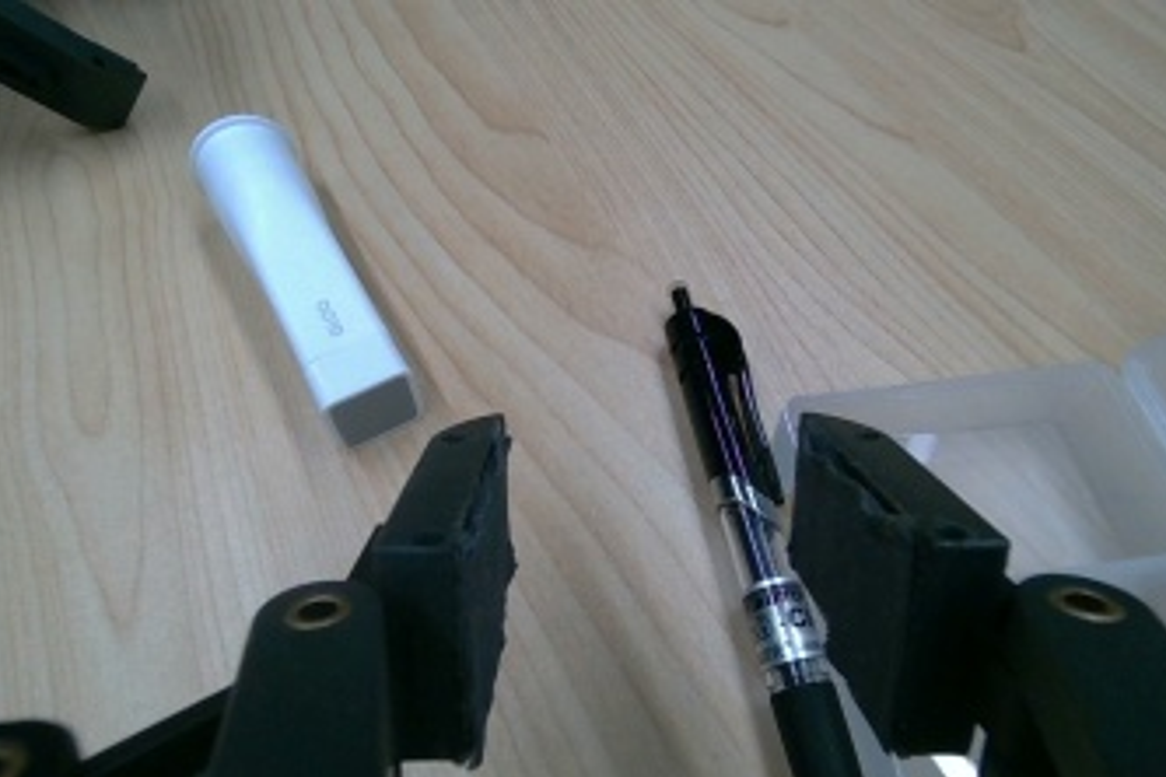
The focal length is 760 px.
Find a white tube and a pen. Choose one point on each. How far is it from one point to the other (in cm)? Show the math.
White tube: at (246, 166), depth ≈ 17.9 cm
Pen: at (705, 341), depth ≈ 17.2 cm
Offset in the image plane ≈ 11.5 cm
Depth offset = 17.9 - 17.2 = 0.7 cm
Straight-line distance = √(offset in the image plane² + depth offset²) = √(11.5² + 0.7²) = 11.5 cm
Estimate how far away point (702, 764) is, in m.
0.135
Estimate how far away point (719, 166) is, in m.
0.216
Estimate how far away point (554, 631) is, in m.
0.147
